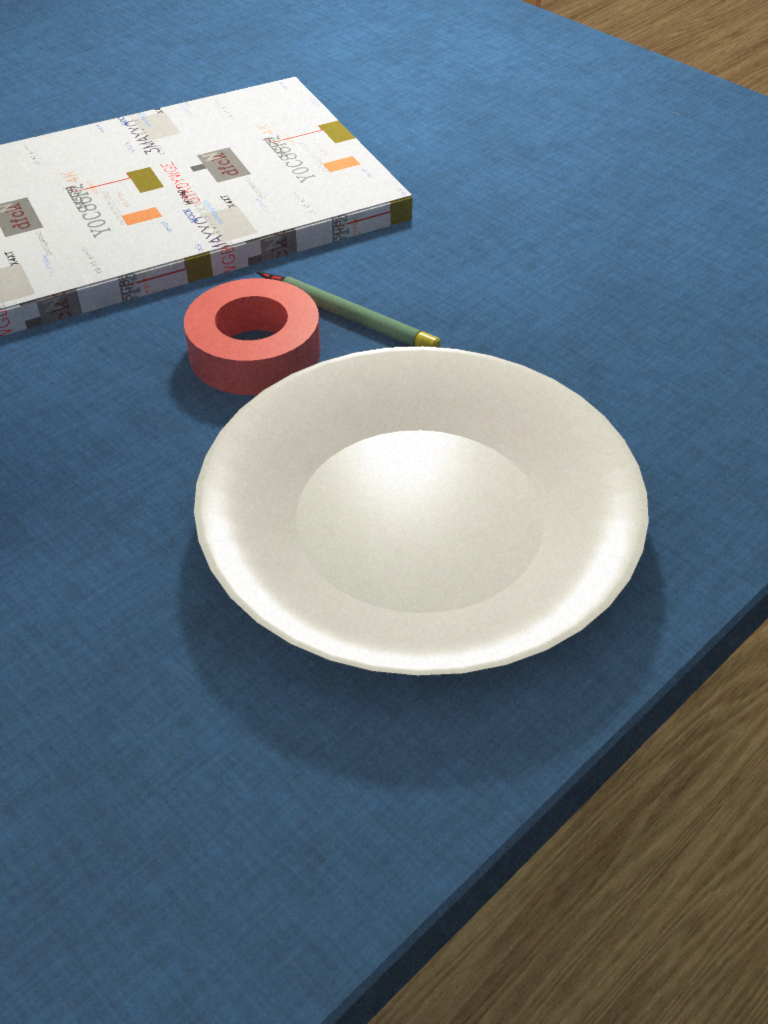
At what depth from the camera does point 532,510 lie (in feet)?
1.392

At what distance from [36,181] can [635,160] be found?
0.322m

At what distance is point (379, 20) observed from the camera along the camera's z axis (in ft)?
2.414

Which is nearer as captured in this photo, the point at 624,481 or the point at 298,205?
the point at 624,481

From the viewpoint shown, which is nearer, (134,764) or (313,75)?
(134,764)

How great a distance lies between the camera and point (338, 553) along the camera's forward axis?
1.344 feet

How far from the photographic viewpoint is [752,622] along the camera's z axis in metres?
0.413

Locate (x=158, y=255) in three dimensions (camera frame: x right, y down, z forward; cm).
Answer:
(-10.7, -12.2, 52.5)

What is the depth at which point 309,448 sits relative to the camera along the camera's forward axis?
1.454 ft

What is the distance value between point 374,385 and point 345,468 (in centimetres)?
4.3

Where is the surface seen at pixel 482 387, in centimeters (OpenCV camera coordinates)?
(4.1, -5.2, 45.9)

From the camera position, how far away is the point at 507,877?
0.353 m

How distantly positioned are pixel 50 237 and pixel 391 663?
0.994 ft

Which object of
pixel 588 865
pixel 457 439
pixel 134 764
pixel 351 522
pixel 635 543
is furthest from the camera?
pixel 588 865

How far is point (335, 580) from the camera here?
0.401 meters

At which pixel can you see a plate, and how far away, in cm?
(421,510), 42.5 cm

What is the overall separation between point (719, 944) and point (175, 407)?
2.779 ft

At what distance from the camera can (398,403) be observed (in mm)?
459
